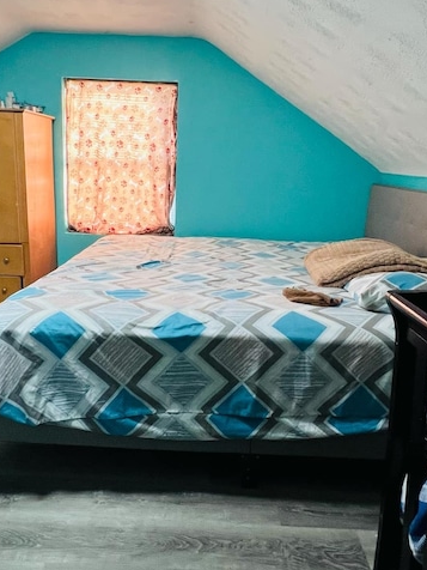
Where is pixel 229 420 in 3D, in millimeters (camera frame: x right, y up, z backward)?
(57, -489, -1689)

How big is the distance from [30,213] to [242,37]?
6.41ft

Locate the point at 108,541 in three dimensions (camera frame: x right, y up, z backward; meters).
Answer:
(-0.34, -0.82, -1.51)

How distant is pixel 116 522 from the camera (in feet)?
5.22

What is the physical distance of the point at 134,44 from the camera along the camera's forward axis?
11.1 feet

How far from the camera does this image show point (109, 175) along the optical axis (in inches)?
146

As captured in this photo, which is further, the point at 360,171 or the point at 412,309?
the point at 360,171

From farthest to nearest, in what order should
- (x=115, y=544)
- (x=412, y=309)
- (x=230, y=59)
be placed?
(x=230, y=59)
(x=115, y=544)
(x=412, y=309)

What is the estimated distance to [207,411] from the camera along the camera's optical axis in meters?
1.69

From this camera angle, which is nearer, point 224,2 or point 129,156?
point 224,2

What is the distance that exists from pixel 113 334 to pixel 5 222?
2.04 meters

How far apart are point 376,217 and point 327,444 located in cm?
211

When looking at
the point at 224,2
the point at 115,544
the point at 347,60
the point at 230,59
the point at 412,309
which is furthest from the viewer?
the point at 230,59

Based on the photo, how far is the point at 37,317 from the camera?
1697 mm

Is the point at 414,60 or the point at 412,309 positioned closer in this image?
the point at 412,309

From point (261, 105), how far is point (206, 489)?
2.86 meters

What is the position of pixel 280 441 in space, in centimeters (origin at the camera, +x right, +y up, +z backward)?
(25, -57, -172)

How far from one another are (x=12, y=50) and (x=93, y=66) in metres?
0.65

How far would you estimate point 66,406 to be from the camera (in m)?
1.68

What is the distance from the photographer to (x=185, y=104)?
138 inches

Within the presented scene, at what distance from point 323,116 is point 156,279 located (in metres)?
1.84

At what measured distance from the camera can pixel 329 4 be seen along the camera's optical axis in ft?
5.11

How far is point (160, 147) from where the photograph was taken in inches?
144
